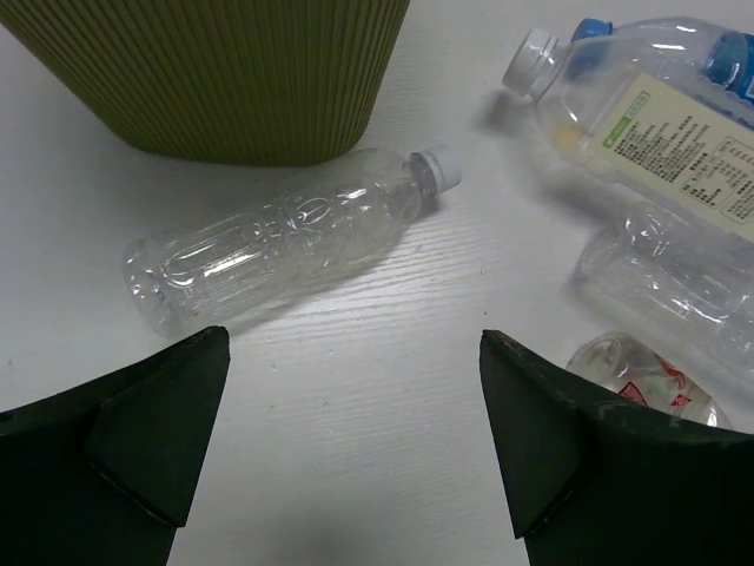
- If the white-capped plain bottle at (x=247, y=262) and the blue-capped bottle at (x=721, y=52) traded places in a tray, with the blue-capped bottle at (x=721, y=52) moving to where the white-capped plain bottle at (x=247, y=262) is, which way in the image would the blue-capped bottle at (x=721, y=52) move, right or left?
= left
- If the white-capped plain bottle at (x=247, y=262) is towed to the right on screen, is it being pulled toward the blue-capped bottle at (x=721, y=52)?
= yes
